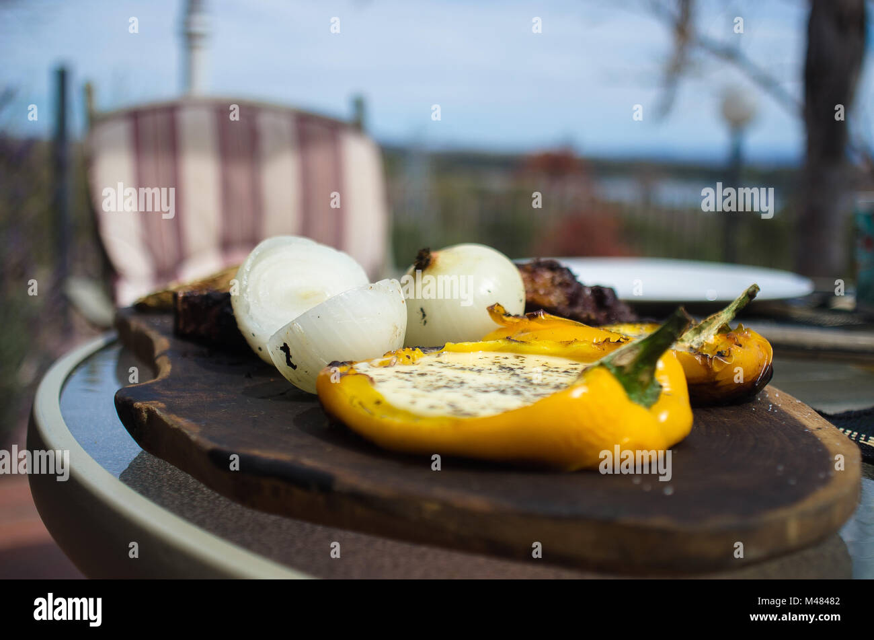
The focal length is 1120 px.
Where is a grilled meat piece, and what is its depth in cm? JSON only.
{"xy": [571, 295], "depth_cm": 48.3}
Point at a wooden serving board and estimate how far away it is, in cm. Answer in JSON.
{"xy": [477, 499], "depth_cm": 31.5}
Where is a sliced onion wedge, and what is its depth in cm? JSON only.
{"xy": [341, 332], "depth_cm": 40.0}
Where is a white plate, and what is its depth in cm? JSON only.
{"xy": [684, 279], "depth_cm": 71.8}
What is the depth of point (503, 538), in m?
0.314
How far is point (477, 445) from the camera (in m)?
0.334
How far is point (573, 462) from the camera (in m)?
0.334
